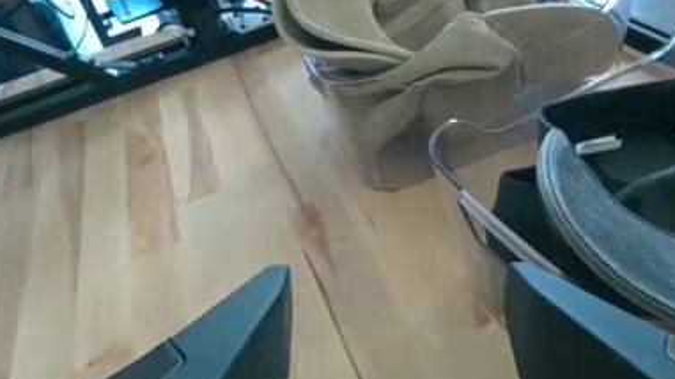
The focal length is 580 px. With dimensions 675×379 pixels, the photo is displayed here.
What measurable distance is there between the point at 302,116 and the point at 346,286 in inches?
9.29

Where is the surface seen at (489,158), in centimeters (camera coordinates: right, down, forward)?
(12.2, -2.5, 45.8)

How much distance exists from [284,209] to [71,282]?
0.181 meters

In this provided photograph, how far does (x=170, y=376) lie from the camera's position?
0.065 m

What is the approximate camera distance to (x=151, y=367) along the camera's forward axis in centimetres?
6.8

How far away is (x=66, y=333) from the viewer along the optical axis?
0.422 meters

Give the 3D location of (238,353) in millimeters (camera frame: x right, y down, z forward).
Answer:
(-12, 20, 71)

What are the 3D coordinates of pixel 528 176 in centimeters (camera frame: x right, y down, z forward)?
(11.8, -0.8, 35.1)

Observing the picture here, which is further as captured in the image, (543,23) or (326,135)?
(326,135)

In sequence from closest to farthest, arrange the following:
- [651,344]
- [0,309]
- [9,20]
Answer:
[651,344] → [0,309] → [9,20]

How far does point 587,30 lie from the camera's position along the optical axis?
426 millimetres

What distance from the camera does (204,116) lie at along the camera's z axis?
0.626m

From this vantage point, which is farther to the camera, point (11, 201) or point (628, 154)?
point (11, 201)

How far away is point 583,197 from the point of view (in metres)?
0.258

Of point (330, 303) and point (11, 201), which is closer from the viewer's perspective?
point (330, 303)

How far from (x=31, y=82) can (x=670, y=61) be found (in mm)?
751

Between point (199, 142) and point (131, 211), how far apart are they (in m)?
0.104

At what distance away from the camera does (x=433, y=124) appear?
1.446 ft

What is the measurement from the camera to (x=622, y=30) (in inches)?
17.85

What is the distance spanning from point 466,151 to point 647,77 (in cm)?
17.6

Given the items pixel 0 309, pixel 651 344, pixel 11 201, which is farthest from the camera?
pixel 11 201

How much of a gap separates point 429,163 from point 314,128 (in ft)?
0.455

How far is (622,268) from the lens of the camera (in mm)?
235
